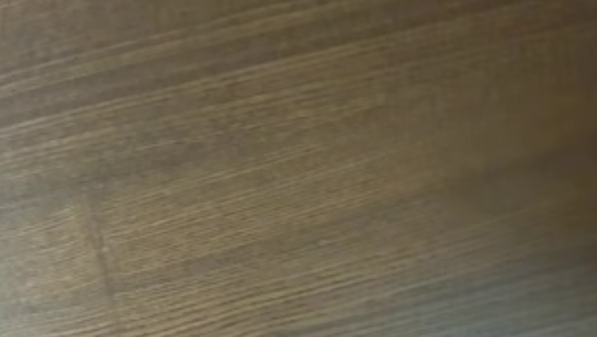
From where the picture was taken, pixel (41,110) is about 32.1 cm away.
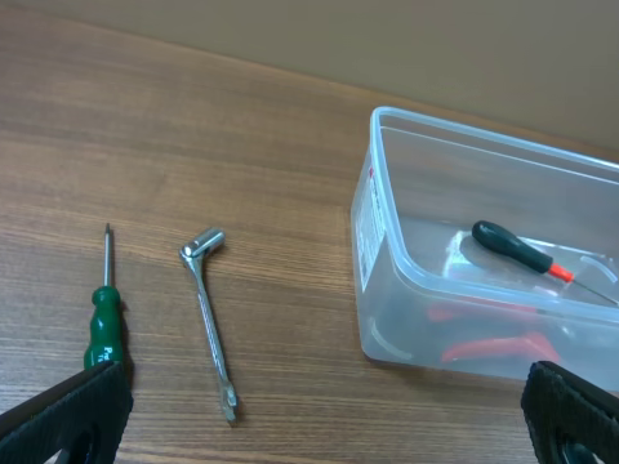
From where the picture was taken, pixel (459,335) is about 24.4 cm away.
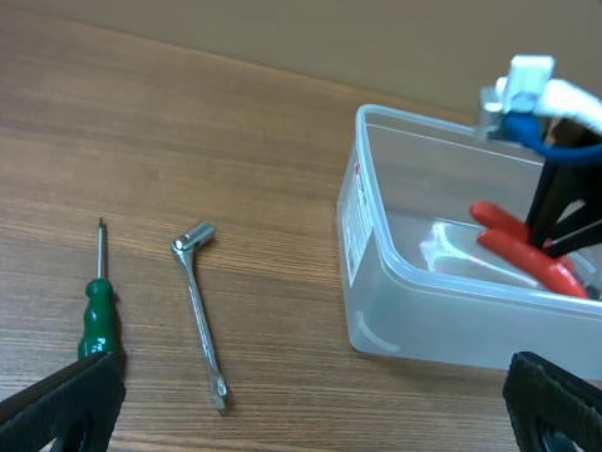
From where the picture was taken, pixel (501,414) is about 26.7 cm away.
